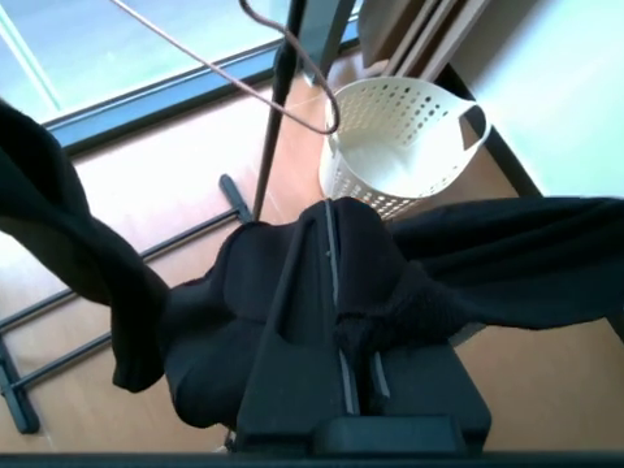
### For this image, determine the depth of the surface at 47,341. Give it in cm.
Around 109.4 cm.

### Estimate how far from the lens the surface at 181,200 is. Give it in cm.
The camera is 123.6 cm from the surface at 181,200.

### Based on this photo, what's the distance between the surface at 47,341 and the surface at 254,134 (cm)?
That's roughly 83.3 cm.

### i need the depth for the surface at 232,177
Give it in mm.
It's roughly 1291 mm from the lens.

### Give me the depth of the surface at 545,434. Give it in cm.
Depth: 129.0 cm.

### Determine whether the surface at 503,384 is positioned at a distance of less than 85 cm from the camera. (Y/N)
N

